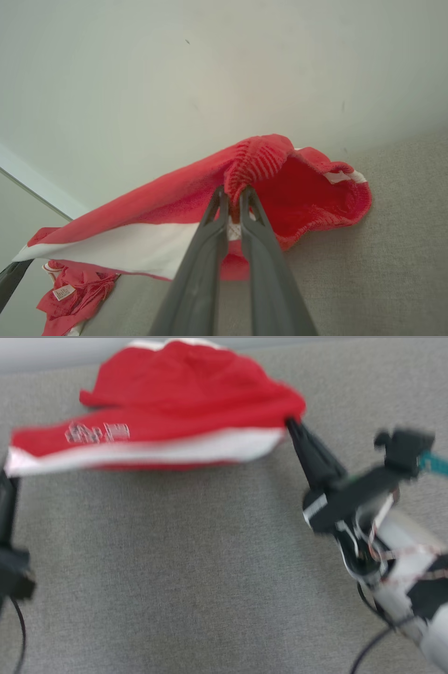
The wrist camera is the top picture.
Operator: Of the spot at (112, 29) and the spot at (182, 149), which one is farther from the camera?
Robot: the spot at (182, 149)
Operator: Of the spot at (208, 77) and the spot at (386, 166), which one is farther from the camera?
Robot: the spot at (208, 77)
Operator: the depth at the spot at (208, 151), in centimetres?
Robot: approx. 58.3 cm
Operator: The spot at (182, 149) is how far from the spot at (167, 134), in centimetres?
Robot: approx. 5.2 cm
Operator: Can you estimate how far the spot at (139, 127) is from the spot at (112, 29), in centimetres?
Robot: approx. 22.9 cm
Operator: Could you tell me how far apart the spot at (386, 166) and the spot at (208, 151) really are, in centimetres?
Robot: approx. 43.5 cm
Operator: camera to the spot at (167, 134) distance pls
(in centimetres)
Robot: approx. 58.8 cm
